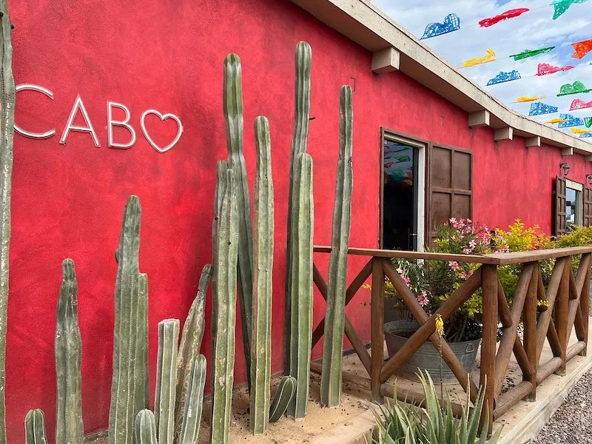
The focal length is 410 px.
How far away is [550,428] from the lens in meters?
2.88

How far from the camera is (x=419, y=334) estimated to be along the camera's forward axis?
2.60 m

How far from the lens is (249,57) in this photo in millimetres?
3088

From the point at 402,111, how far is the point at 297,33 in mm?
1697

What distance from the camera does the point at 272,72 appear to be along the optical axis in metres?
3.27

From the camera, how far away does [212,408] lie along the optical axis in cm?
210

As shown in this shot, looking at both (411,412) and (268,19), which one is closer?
(411,412)

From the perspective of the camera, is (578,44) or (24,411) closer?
(24,411)

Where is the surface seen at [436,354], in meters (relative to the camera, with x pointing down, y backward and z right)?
(0.99, -3.10, 1.05)

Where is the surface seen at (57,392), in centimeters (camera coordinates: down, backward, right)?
(72, -176, -101)

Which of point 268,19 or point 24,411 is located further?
point 268,19

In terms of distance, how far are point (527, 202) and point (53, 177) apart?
306 inches

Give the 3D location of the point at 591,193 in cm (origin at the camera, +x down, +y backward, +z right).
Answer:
(-77, -1116, 795)

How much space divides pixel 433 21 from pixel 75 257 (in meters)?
4.66

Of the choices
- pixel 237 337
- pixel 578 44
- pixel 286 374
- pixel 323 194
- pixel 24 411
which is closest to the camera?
pixel 24 411

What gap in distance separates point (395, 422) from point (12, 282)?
199 centimetres

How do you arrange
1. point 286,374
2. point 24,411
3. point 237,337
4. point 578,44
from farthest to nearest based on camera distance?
point 578,44 > point 237,337 > point 286,374 > point 24,411

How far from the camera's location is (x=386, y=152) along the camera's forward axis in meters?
4.87

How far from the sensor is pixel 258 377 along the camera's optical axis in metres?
2.27

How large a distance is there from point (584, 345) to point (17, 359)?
14.9 ft

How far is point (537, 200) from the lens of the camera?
8.02m

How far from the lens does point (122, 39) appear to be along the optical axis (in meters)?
2.38

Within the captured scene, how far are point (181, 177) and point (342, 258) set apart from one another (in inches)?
45.5
